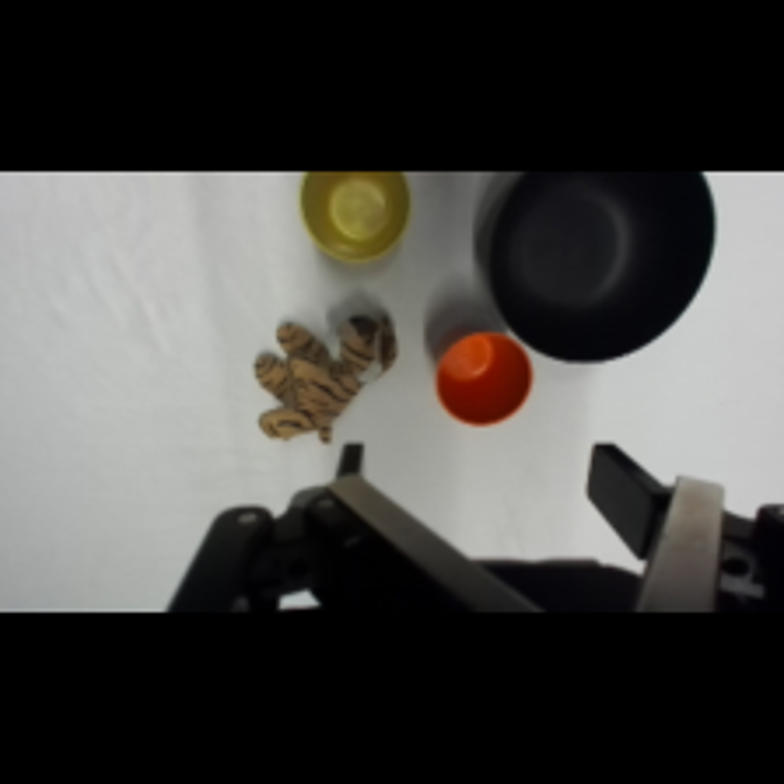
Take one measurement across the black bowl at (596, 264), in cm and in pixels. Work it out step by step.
Actual size: about 17.6 cm
Edges: (484, 266), (708, 266)
Size in pixels = 708 - 484 = 224 px
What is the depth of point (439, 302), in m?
0.400
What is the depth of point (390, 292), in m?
0.395
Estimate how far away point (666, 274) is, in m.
0.363
